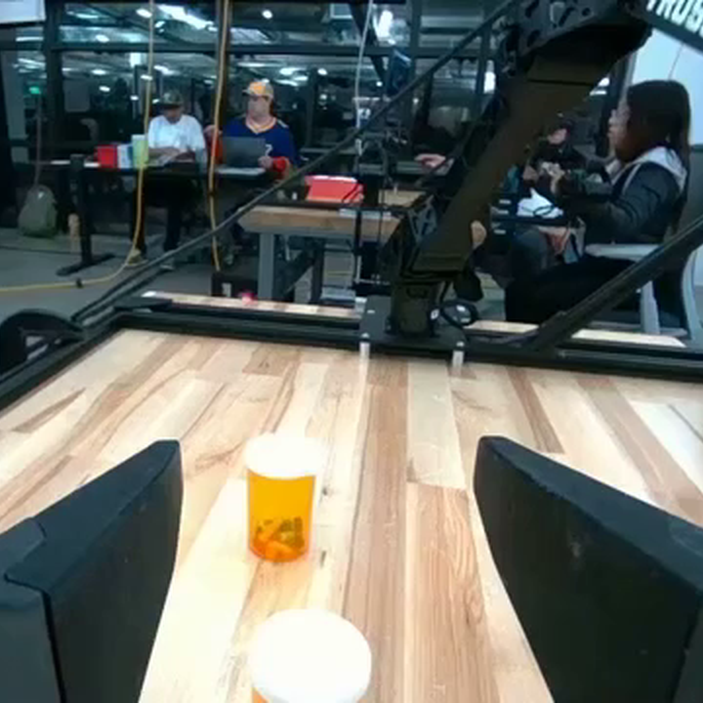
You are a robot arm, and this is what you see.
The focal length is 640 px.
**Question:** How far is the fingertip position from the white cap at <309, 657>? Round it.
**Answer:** The distance from the fingertips to the white cap at <309, 657> is 15 centimetres.

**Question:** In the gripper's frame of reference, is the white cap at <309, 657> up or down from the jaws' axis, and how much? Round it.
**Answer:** The TCP, moving up or down in the gripper's own frame to center on the white cap at <309, 657>, needs to go 13 centimetres down.

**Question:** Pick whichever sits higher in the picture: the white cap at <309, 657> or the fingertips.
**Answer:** In the picture, the fingertips appear higher than the white cap at <309, 657>.

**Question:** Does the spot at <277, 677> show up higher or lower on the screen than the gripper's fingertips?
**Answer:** The spot at <277, 677> is lower in the shot.

